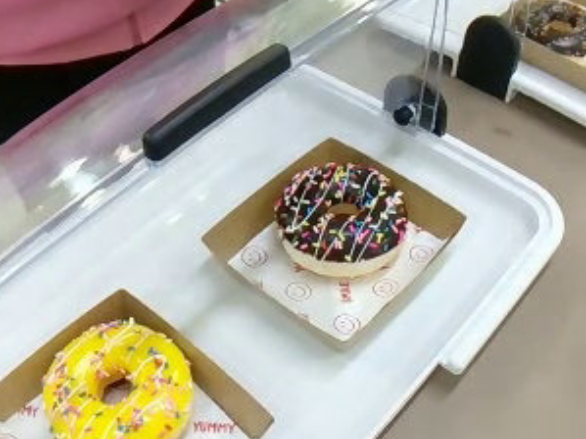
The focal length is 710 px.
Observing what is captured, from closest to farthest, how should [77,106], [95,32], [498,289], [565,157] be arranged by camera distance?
[77,106] → [498,289] → [565,157] → [95,32]

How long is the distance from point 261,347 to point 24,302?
177mm

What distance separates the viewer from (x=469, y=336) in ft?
1.457

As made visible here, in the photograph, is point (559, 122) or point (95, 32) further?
point (95, 32)

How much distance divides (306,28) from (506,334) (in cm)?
24.9

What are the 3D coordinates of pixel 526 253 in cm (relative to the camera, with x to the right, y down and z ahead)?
(16.7, 2.2, 49.0)

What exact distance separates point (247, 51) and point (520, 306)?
0.882 ft

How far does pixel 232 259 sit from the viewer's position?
50.8cm

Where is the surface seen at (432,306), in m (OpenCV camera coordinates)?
(0.097, 0.060, 0.483)

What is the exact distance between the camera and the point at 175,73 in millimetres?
360

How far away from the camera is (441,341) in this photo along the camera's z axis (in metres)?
0.465

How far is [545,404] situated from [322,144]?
0.254 metres

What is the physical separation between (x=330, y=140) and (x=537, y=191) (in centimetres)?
16.6

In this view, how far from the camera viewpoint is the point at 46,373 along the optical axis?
43.3 centimetres

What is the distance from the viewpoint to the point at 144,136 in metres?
0.317

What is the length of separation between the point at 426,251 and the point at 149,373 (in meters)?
0.222

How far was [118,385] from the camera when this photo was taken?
421 millimetres

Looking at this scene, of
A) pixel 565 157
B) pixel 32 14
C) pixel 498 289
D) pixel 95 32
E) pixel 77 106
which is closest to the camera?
pixel 77 106

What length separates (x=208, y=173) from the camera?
0.569 meters

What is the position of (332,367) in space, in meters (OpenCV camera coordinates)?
(0.026, 0.096, 0.453)

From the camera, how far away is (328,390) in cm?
44.1

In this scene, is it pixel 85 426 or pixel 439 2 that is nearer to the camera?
pixel 85 426

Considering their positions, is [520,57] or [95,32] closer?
[520,57]
